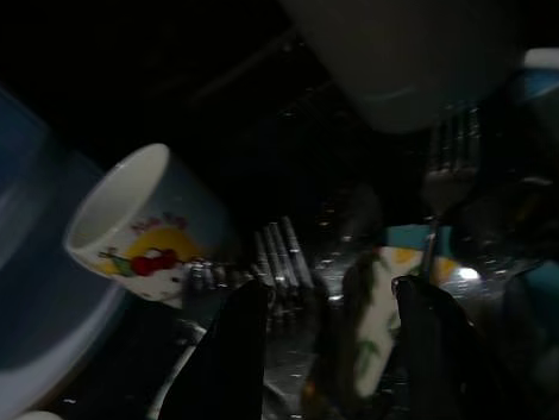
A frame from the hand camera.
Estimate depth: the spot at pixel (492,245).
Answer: about 17.8 cm
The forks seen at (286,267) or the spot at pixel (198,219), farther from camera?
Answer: the spot at pixel (198,219)
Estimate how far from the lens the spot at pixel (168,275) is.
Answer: about 28.5 cm
